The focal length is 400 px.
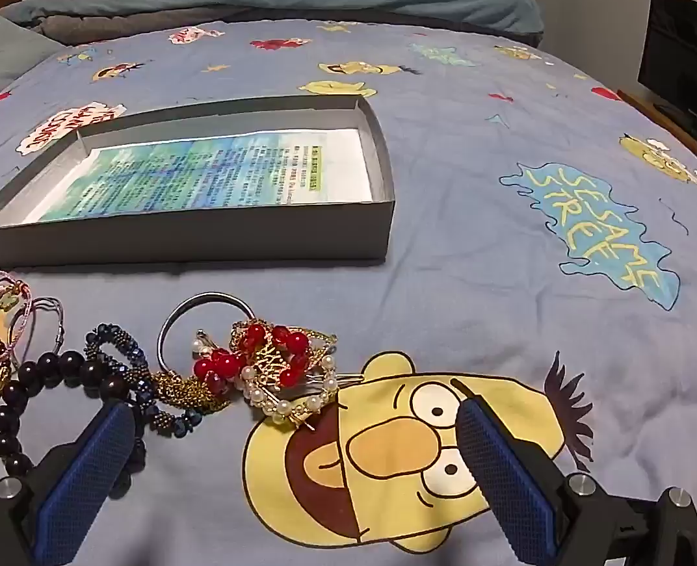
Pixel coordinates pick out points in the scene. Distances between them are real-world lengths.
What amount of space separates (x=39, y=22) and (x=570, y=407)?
1637 millimetres

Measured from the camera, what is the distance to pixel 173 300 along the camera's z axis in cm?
19.3

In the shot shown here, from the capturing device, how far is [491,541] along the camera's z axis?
4.79 inches

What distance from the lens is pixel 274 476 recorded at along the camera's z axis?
0.14 m

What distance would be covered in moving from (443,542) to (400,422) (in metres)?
0.05

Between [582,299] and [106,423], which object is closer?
[106,423]

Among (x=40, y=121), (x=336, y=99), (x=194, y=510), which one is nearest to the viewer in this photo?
(x=194, y=510)

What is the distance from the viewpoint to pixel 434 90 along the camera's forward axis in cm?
48.8

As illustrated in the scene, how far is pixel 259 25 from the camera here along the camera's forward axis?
0.93 m

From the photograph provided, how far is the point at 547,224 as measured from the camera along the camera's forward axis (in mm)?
266

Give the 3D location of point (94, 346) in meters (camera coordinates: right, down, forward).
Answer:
(-0.125, 0.031, 0.168)

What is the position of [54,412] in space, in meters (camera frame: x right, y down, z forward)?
(-0.141, 0.063, 0.148)

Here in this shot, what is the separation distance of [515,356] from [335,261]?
4.13 inches

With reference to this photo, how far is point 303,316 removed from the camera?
18.8cm

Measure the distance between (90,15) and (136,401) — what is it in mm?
1394

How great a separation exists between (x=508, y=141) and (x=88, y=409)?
41.3 cm

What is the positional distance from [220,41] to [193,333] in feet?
2.79

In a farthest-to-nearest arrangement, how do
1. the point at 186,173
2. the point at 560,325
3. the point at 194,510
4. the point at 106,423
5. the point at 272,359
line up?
the point at 186,173, the point at 560,325, the point at 272,359, the point at 194,510, the point at 106,423

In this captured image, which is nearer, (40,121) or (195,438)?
(195,438)

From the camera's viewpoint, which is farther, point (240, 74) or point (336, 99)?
point (240, 74)

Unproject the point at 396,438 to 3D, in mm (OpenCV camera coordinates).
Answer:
(20, 61, 151)

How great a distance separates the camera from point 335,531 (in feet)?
0.41

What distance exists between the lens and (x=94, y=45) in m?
0.81
